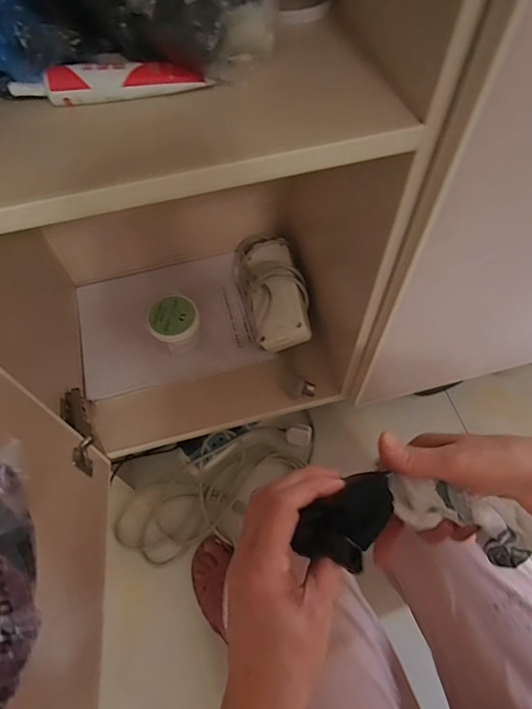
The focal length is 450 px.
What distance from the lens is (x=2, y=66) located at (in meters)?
0.291

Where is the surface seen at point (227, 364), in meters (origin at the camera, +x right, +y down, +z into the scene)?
(-0.062, 0.016, 0.724)

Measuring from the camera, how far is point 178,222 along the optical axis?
2.435ft

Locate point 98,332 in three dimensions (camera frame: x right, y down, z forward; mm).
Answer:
(-271, -37, 722)

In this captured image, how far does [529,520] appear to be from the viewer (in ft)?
0.987

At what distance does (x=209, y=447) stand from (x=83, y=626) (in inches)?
14.97

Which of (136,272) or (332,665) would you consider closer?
(332,665)

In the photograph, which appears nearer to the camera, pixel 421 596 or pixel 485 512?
pixel 485 512

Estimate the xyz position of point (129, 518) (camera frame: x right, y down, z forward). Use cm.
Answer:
(-24.3, 29.1, 81.2)

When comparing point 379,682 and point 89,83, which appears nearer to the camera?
point 89,83

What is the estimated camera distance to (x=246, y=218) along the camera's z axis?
0.755m

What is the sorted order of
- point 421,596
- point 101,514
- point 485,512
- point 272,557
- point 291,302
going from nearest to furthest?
point 272,557
point 485,512
point 421,596
point 101,514
point 291,302

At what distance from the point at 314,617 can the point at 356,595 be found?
14.1cm

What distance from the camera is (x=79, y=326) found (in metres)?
0.730

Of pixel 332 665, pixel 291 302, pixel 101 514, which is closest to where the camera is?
pixel 332 665

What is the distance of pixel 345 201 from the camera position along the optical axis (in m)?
0.764

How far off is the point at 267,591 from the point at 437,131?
0.307 meters

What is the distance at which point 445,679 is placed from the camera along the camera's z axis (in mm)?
399

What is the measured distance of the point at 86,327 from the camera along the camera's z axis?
72.0 cm

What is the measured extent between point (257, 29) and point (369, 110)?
0.097 m

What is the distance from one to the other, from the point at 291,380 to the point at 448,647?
38.9 cm

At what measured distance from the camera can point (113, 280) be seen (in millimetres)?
737

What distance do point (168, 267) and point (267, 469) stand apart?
1.361 ft
